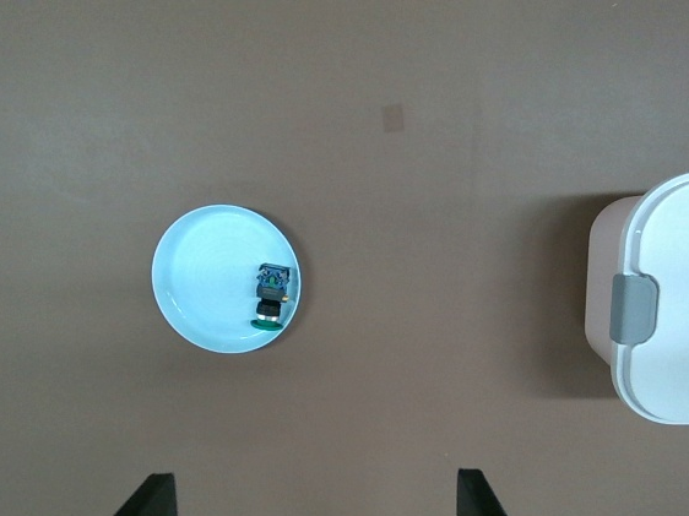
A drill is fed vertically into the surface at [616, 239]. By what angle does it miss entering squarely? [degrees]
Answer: 79
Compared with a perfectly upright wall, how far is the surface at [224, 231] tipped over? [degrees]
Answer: 88
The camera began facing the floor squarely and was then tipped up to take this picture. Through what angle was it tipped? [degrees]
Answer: 8
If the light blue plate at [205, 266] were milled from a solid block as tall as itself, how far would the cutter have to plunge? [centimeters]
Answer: 1.5
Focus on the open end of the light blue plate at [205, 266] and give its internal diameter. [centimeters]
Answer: 17.4
